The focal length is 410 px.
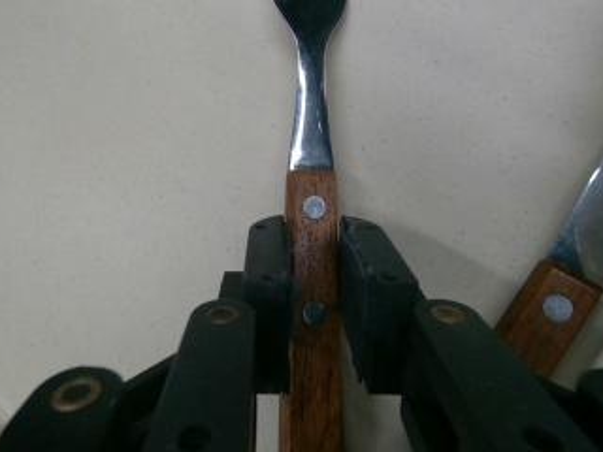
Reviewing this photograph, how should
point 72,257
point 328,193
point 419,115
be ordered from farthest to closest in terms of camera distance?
point 72,257, point 419,115, point 328,193

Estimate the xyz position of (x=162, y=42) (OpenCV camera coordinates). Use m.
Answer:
(-0.049, -0.064, 0.140)

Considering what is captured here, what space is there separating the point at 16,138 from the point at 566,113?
0.183 meters

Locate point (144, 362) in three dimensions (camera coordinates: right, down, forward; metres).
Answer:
(-0.051, 0.044, 0.128)

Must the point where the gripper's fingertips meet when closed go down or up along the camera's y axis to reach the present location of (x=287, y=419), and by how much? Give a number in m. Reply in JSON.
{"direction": "down", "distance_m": 0.035}

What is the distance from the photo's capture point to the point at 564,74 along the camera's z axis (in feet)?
0.362

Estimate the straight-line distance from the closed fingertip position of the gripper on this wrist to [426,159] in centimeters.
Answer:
4.1

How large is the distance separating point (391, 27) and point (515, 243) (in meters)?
0.071

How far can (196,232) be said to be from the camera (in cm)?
12.9

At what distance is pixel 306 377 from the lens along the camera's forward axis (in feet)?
0.287

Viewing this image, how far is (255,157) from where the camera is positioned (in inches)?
5.02

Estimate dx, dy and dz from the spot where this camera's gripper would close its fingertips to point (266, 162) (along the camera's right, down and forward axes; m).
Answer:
(-0.013, -0.026, 0.014)

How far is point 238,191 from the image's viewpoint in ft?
0.418

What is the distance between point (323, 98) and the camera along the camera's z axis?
0.119 m

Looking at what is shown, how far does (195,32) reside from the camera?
13.8 cm

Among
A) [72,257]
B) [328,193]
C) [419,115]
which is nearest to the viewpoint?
[328,193]

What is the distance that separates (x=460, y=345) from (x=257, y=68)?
0.104 metres

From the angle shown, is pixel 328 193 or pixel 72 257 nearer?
pixel 328 193

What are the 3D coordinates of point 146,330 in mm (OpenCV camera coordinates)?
(-50, 34, 130)

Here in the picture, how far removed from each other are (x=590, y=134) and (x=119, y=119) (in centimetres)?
14.2

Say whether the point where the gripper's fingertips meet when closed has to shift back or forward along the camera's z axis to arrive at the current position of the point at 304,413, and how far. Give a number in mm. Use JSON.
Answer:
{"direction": "back", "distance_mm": 27}

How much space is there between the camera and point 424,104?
118 millimetres

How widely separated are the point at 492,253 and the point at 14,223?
0.162m

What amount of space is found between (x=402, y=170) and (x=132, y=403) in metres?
0.089

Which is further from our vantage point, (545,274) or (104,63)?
(104,63)

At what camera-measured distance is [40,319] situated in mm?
139

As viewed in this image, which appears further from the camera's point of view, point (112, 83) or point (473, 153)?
point (112, 83)
